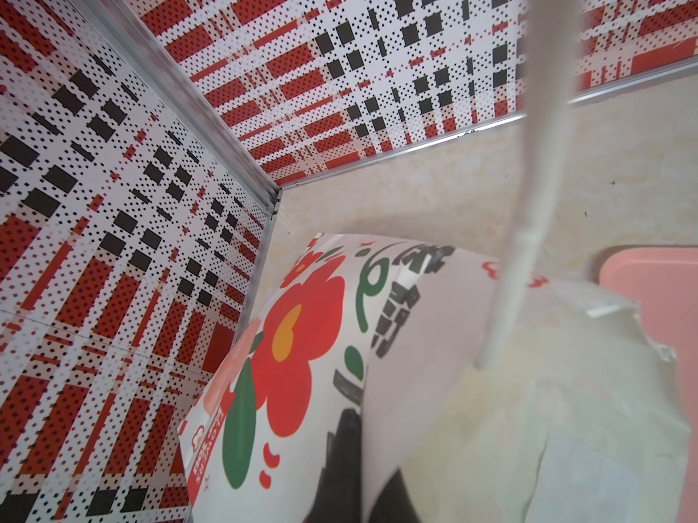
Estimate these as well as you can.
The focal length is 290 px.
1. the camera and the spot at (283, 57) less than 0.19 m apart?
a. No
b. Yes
a
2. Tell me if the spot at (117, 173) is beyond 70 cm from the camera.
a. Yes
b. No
b
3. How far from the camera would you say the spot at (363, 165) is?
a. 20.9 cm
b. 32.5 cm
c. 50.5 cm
c
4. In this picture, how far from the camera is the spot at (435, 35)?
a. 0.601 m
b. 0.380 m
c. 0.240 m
b
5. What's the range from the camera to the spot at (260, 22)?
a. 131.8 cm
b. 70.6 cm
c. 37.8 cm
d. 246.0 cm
c
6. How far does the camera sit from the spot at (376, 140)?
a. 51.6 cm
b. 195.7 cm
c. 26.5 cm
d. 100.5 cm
a
